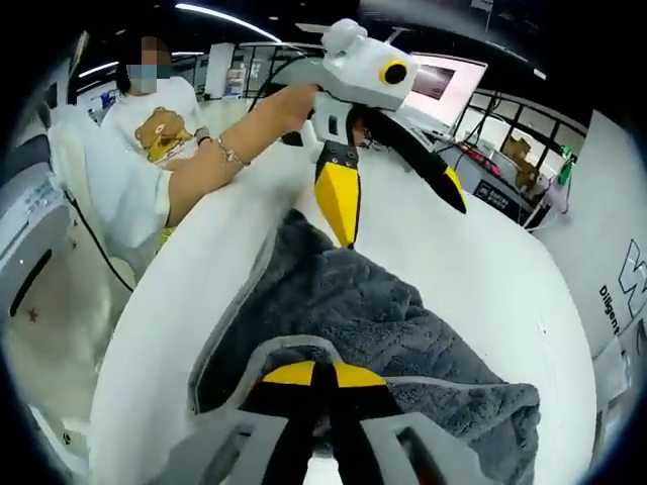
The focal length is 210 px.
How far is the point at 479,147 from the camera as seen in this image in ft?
5.642

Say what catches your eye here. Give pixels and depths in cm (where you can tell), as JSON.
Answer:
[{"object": "towel", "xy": [374, 324], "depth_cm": 13.4}, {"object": "lit screen", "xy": [445, 81]}]

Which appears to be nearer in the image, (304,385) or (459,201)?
(304,385)

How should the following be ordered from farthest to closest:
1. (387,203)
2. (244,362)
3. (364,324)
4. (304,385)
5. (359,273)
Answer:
(387,203) → (359,273) → (364,324) → (244,362) → (304,385)

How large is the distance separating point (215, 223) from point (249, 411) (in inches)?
7.63

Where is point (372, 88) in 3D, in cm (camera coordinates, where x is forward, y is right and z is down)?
(12.8, 3.9, -13.8)

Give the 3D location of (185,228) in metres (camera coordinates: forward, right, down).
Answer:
(0.190, -0.147, -0.032)

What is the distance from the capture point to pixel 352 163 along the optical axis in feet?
0.402

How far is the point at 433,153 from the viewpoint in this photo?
0.170 meters

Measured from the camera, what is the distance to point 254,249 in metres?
0.193

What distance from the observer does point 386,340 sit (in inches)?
4.98

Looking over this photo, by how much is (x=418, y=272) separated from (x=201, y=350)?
0.225 m

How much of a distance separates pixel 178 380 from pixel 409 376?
15.6 centimetres

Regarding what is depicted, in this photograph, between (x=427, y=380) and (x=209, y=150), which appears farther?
(x=209, y=150)

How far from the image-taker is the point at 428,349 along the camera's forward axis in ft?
0.413

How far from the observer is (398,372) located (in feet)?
0.383

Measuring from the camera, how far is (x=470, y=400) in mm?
108
